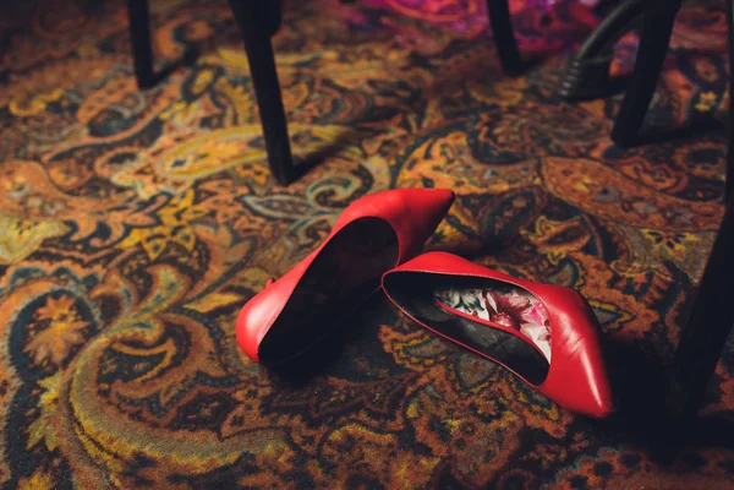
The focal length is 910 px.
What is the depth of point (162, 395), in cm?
86.7
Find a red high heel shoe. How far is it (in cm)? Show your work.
Location: (510, 326)
Endpoints: (398, 267), (608, 382)
Span in the image = √((608 - 398)² + (382 - 267)²) = 239 px
Real span ≈ 23.0 cm
Distance from the camera = focal length · real span / span in the image = 910 · 23.0 / 239 = 87.6 cm
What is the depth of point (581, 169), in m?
1.06
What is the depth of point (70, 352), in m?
0.91
